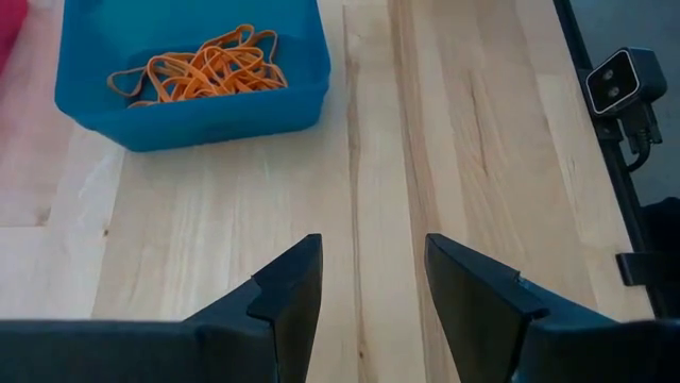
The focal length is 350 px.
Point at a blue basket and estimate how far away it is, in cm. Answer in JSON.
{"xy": [119, 31], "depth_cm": 29.4}
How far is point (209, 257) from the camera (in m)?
0.259
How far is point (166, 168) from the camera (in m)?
0.282
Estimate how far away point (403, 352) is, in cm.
24.4
